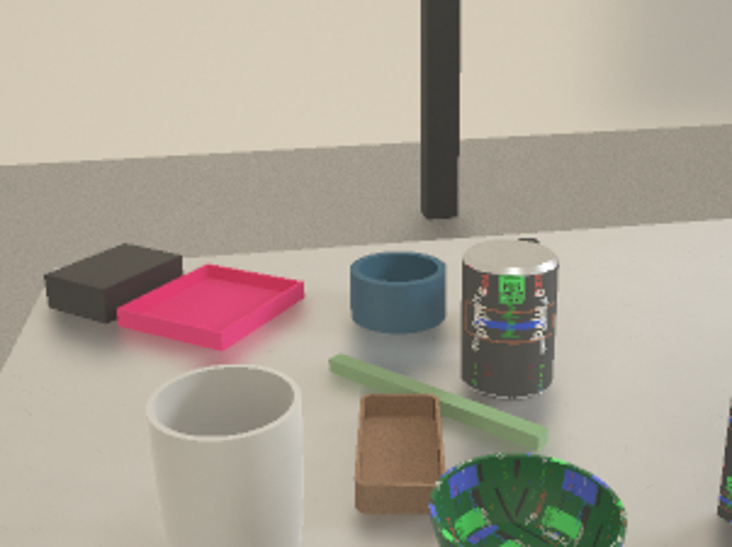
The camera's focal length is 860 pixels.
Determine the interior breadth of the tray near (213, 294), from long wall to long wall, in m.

0.118

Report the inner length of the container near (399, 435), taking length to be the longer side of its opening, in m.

0.111

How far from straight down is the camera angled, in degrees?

69

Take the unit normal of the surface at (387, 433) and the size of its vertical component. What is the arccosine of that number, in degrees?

0

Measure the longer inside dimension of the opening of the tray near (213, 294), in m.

0.132

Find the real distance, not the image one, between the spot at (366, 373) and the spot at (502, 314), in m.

0.124

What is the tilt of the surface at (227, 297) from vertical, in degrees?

90

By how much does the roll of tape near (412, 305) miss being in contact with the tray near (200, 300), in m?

0.058

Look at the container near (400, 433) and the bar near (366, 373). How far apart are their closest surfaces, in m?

0.010

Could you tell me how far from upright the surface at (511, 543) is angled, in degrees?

90

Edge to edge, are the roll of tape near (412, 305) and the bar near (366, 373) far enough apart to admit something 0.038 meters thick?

Yes

